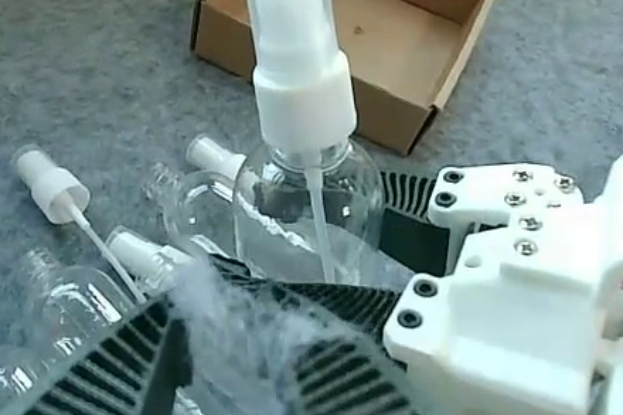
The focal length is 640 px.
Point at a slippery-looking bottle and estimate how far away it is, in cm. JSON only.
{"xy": [72, 300], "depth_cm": 28.5}
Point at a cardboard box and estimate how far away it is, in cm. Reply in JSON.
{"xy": [409, 6], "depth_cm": 45.3}
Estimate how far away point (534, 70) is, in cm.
42.9
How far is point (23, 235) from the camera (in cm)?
30.2
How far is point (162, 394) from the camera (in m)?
0.109
